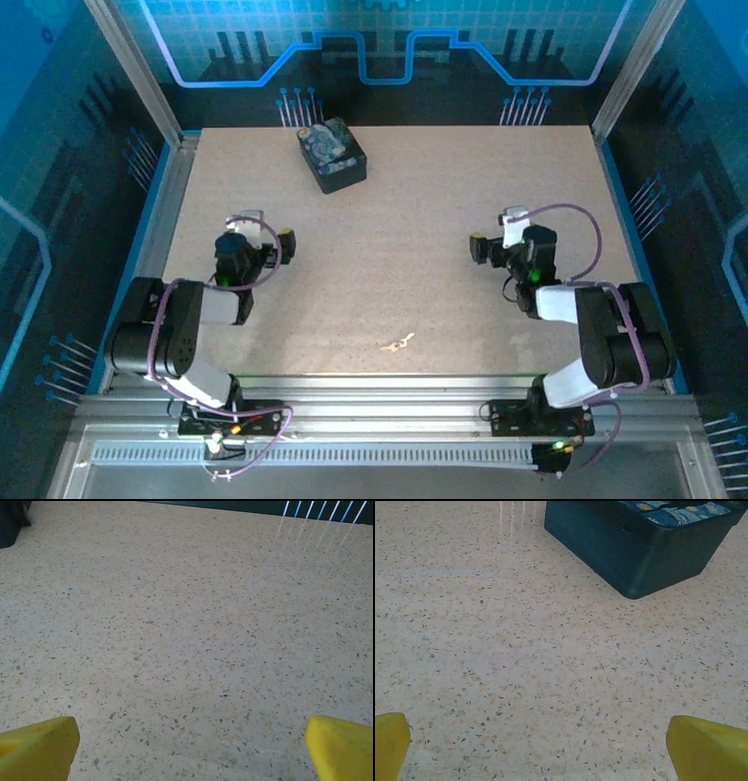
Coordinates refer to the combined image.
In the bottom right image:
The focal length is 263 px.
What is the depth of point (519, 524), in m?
0.347
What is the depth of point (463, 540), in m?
0.311
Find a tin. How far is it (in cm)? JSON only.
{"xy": [634, 546], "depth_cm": 23.1}
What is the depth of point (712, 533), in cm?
24.6
